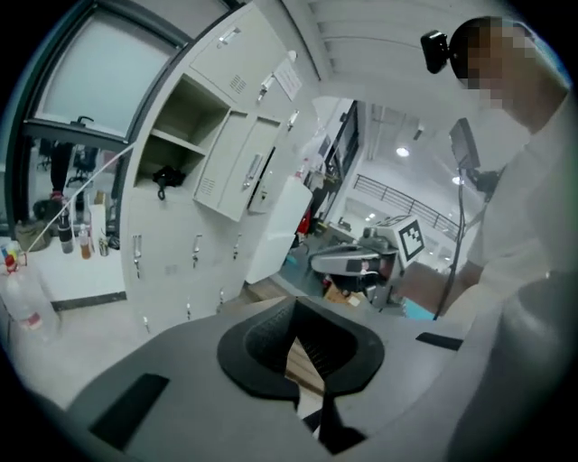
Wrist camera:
Need depth of point (265, 177) from the camera. In millimetres, please. About 802 mm from the camera.
camera to point (204, 202) distance pls
In millimetres, please. Estimated at 506 mm.
I'm wondering how far point (261, 211) is from point (265, 177). In millimetres, please. It comes to 239 mm.
Point (249, 232) and point (204, 202): distance (millimetres)? The distance is about 474 mm.
